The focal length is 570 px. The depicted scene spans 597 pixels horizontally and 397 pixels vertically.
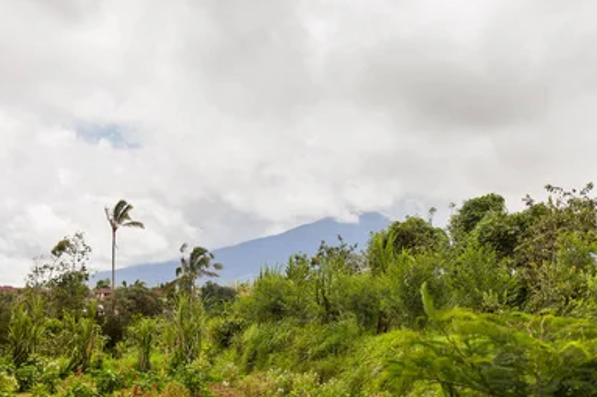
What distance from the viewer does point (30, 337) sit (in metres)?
13.0

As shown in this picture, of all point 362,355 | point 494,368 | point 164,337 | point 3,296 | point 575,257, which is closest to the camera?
point 494,368

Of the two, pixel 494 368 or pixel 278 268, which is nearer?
pixel 494 368

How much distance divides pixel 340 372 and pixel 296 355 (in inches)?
85.0

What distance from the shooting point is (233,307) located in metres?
20.5

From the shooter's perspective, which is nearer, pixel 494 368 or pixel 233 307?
pixel 494 368

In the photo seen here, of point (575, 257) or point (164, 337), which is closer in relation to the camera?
point (575, 257)

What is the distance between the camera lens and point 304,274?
17.1 meters

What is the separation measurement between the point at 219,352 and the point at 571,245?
12206mm

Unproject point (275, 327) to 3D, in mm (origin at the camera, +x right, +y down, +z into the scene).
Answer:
(-650, 3692, 16052)

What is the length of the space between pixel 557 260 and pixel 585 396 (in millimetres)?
8935

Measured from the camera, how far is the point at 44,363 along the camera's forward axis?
481 inches

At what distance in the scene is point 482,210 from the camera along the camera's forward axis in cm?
2233

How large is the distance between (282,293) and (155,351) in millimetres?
5976

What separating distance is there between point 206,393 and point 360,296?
4.73 meters

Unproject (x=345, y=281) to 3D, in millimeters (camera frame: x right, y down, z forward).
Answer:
(1198, 2112, 14294)

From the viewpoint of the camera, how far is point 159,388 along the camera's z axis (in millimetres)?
10238

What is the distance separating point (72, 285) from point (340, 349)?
1515 cm

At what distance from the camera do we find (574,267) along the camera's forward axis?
346 inches

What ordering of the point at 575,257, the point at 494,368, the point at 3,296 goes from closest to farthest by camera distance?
the point at 494,368, the point at 575,257, the point at 3,296

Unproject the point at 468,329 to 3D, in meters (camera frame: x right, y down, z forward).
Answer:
(0.53, 0.41, 1.72)

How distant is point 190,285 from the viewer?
39193 mm

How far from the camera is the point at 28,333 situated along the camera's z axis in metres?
12.9
